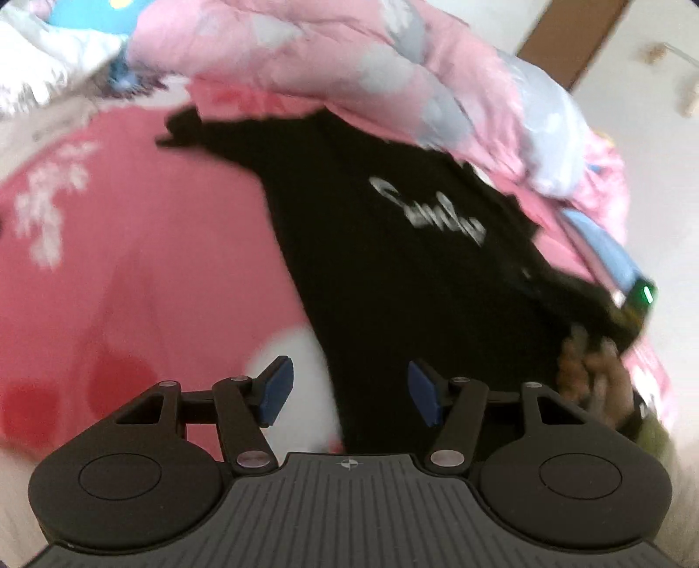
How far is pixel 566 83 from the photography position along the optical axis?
1.411 meters

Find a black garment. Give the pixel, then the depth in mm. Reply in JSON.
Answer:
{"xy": [393, 271], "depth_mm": 287}

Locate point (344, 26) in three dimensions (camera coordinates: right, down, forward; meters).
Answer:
(-0.010, -0.398, 0.382)

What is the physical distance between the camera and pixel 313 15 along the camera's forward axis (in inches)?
14.54

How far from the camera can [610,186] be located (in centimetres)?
65.0

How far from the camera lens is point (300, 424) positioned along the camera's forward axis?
0.173 m

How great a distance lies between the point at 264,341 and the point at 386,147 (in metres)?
0.378

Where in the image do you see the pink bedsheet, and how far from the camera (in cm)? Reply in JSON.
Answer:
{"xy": [144, 271], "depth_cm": 18.3}

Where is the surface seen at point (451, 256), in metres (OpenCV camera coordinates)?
(0.110, -0.034, 0.345)

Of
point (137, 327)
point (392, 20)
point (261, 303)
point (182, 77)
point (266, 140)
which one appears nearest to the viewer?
point (137, 327)

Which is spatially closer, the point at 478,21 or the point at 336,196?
the point at 336,196

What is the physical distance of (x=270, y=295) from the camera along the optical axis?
21.8 cm

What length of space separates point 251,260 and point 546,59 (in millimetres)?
2471

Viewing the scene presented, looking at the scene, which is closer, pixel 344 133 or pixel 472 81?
pixel 344 133

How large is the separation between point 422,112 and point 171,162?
1.368ft

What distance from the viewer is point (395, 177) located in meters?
0.412

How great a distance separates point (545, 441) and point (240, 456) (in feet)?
0.229

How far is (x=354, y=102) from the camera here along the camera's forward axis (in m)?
0.470

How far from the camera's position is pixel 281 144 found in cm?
32.9
